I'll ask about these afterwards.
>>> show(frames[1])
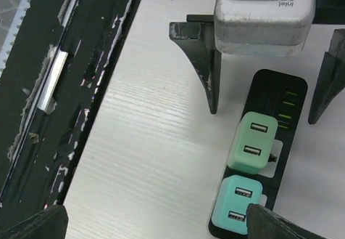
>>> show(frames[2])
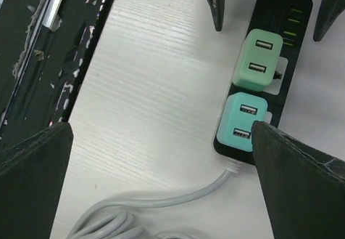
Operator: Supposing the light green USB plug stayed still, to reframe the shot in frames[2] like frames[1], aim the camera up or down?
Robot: up
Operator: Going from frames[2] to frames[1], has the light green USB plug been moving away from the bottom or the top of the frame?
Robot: the top
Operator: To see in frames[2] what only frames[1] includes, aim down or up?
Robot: up
